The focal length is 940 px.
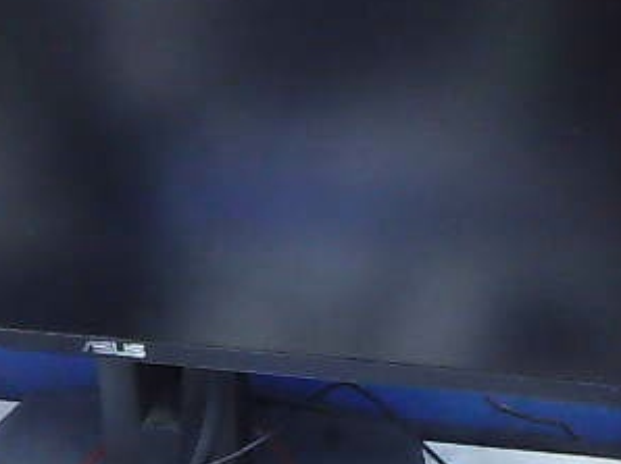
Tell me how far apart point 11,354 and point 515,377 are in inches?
13.99

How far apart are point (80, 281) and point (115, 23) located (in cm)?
11.6

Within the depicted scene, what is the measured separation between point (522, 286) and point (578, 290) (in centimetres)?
2.1

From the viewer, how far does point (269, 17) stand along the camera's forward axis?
34.4cm

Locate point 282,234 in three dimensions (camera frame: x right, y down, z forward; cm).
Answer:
(-1.1, 0.1, 38.0)

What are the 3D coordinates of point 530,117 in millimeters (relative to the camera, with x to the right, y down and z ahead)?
(79, -41, 340)

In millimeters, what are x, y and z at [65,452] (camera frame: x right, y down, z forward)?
(-141, 127, 558)

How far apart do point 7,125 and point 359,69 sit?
0.148 meters

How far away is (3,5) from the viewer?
1.197 feet

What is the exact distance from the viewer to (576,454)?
1.849ft

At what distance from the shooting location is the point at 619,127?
334 millimetres

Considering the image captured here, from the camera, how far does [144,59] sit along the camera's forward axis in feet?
1.185

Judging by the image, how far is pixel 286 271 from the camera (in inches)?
15.26

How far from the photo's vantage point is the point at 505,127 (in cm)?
34.3

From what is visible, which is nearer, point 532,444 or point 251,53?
point 251,53

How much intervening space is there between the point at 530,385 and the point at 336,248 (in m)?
0.096

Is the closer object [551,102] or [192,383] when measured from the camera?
[551,102]

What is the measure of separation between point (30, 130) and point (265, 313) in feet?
0.401

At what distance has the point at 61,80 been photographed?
1.223 feet

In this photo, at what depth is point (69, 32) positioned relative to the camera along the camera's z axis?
1.192 feet
